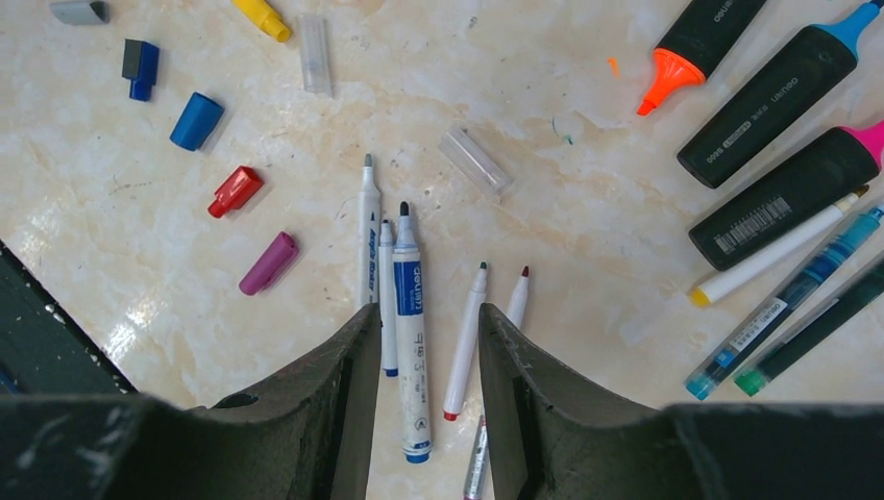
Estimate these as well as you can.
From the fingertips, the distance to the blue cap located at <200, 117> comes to 19.5 centimetres.
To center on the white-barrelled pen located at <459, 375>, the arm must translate right.
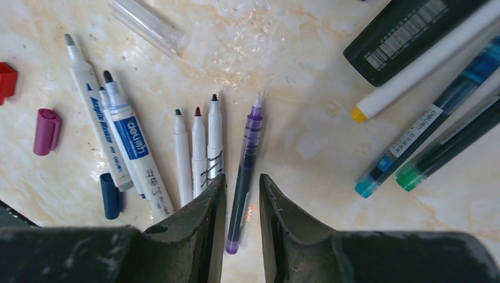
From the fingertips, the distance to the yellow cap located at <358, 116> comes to 7.1 centimetres.
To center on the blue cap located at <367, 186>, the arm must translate right.
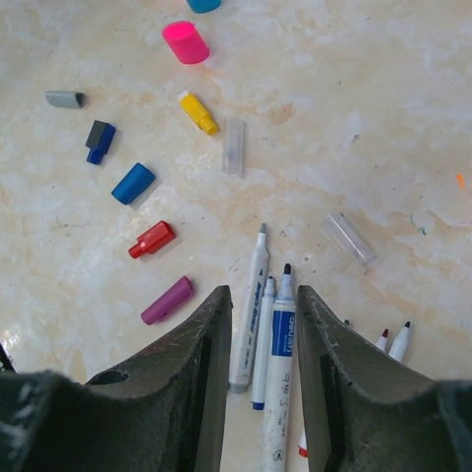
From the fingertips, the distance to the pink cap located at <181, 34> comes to 23.9 centimetres.
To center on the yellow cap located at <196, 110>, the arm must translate left.
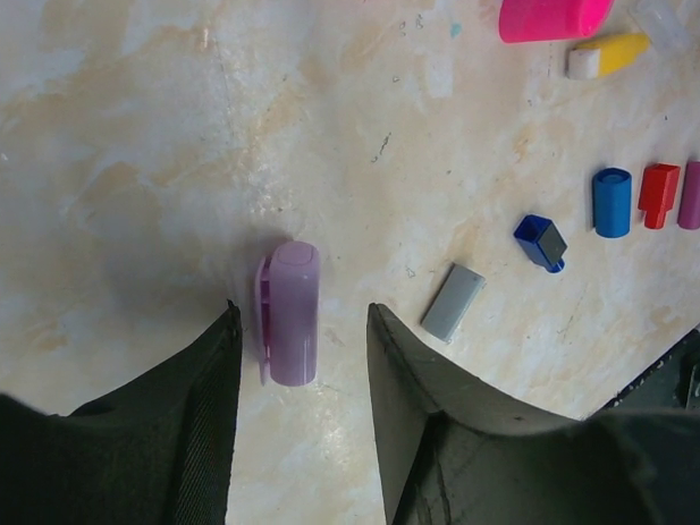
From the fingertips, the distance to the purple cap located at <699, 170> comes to 26.3 centimetres.
